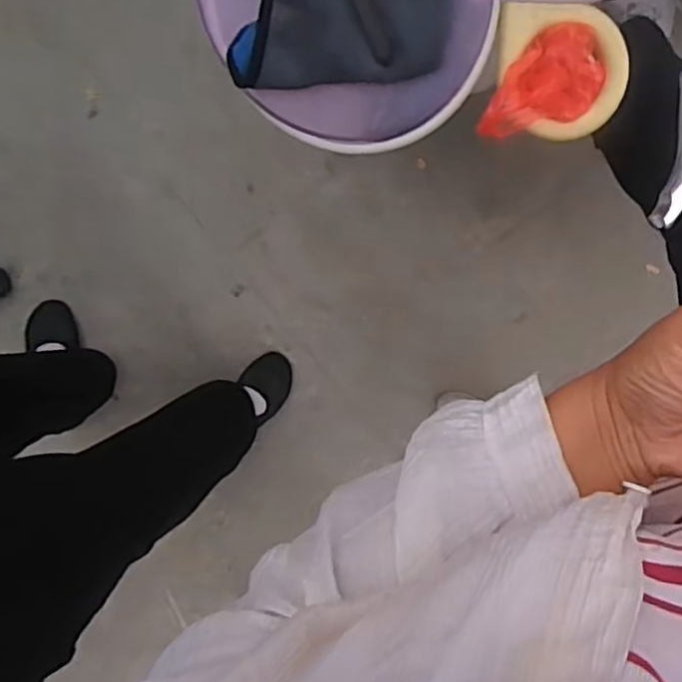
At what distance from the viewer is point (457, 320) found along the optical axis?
4.419 ft

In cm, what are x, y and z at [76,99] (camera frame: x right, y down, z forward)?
(-55.3, -51.8, 153.6)

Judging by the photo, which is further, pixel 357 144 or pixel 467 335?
pixel 467 335

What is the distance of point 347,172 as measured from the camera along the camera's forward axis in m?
1.278

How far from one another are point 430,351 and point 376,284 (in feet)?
0.579

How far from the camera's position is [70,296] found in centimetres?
135.8

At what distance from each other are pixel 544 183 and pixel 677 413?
3.458 ft

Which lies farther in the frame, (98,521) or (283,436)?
(283,436)

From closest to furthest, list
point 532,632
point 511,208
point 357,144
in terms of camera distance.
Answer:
1. point 532,632
2. point 357,144
3. point 511,208

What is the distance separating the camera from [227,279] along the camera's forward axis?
4.390 feet

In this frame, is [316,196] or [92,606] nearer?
[92,606]

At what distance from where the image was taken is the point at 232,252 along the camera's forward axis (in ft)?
4.378

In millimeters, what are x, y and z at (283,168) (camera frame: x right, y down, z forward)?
(-101, -325, 1287)

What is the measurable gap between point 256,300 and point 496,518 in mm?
1084

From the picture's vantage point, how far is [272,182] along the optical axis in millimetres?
1298

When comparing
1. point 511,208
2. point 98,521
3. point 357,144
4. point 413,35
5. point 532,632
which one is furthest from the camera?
point 511,208

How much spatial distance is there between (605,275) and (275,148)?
0.682 m

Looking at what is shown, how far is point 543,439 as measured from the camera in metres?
0.302

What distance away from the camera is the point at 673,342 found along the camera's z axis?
0.260 meters

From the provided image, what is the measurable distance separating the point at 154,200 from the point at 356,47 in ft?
2.755

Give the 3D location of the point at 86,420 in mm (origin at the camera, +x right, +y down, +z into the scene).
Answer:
(-468, 149, 1351)

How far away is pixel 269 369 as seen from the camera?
1.341m

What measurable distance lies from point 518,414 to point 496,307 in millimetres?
1047
